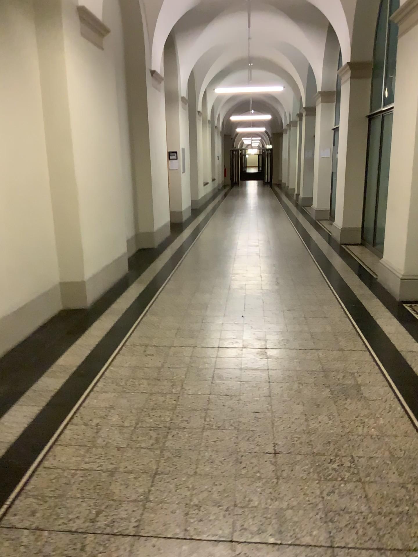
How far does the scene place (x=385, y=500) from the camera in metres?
2.11

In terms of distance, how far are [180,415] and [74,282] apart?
2522 millimetres

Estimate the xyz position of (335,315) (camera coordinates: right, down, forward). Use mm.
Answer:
(1242, 421, 4531)

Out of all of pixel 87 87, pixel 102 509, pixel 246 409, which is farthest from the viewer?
pixel 87 87

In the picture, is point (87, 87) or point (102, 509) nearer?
point (102, 509)

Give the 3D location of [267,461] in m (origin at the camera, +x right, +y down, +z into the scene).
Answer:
(0.31, 0.97, 2.38)

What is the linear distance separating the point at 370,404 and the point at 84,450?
5.68 feet

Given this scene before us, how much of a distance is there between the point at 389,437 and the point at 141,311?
9.09 ft

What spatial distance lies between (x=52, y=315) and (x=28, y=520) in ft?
9.38

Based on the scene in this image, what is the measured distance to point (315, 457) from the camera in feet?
7.91

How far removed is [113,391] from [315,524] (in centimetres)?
161

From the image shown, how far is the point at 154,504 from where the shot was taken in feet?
6.87

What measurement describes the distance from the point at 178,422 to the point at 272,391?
70 cm

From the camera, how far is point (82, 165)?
4.80 metres

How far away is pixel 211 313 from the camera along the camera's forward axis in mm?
4645

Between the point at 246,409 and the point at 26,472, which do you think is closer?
the point at 26,472

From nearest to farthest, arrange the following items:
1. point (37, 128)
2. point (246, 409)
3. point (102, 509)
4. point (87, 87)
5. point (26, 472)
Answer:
point (102, 509)
point (26, 472)
point (246, 409)
point (37, 128)
point (87, 87)

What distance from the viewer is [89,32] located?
15.9 feet

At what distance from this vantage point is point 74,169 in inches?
184

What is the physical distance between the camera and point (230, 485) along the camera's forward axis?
2.21 meters

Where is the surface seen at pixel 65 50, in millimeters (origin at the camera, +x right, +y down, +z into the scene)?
(-1378, -2147, 4477)

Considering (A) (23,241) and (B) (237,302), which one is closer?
(A) (23,241)

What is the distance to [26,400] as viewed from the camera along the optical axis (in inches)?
118
